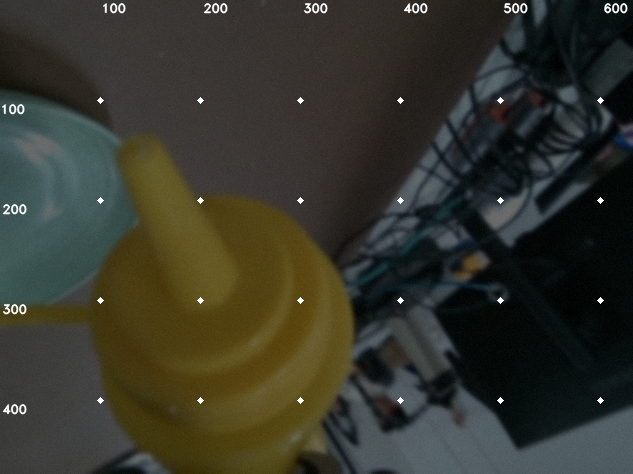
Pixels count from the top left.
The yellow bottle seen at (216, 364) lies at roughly 8.0 cm from the camera.
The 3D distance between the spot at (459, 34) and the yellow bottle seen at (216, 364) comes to 42.3 cm.
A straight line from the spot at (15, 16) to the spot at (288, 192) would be 29.6 cm long.
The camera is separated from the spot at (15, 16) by 21.1 cm.
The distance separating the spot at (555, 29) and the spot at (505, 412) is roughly 68.1 cm.
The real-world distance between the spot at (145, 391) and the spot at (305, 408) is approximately 2.7 cm.
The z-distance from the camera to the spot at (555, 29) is 49.4 cm.
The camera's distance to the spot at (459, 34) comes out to 43.2 cm.
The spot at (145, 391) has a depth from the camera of 8.2 cm.
